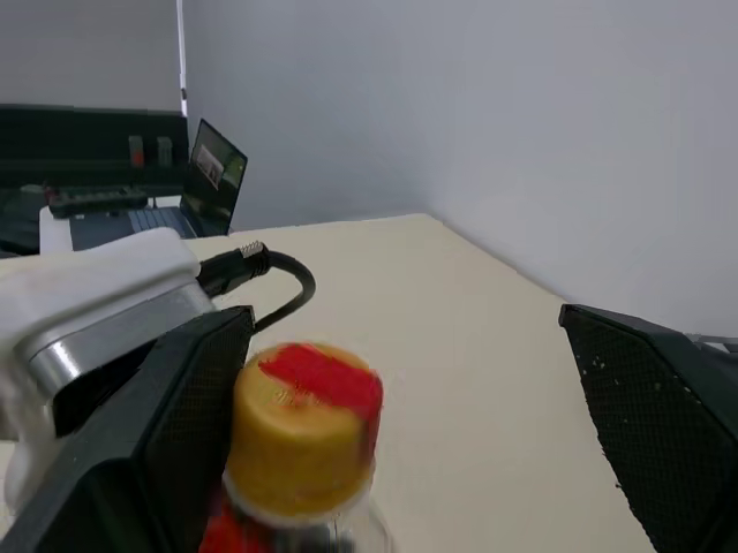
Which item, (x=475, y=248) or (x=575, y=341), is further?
(x=475, y=248)

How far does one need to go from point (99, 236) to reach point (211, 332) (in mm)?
933

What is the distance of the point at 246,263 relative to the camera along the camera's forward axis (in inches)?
5.23

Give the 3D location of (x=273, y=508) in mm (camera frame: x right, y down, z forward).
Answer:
(-16, 42, 82)

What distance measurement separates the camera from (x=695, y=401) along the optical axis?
0.206ft

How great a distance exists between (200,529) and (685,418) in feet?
0.24

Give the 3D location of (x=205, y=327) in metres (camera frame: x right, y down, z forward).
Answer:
(-0.028, 0.009, 0.080)

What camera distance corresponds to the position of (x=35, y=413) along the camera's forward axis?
0.324ft

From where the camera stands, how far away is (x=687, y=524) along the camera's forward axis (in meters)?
0.06

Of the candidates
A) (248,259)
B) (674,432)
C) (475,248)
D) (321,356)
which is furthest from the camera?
(475,248)

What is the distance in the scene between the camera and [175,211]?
0.95 meters

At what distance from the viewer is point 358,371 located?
3.65 inches

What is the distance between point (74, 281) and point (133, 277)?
12 mm

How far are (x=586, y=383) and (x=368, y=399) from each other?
0.151ft

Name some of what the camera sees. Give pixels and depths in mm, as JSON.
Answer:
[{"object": "yellow-and-red cap", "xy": [303, 426], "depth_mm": 82}]

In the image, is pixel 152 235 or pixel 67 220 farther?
pixel 67 220

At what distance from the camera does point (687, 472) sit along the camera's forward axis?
6.4cm

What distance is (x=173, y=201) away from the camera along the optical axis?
972 millimetres
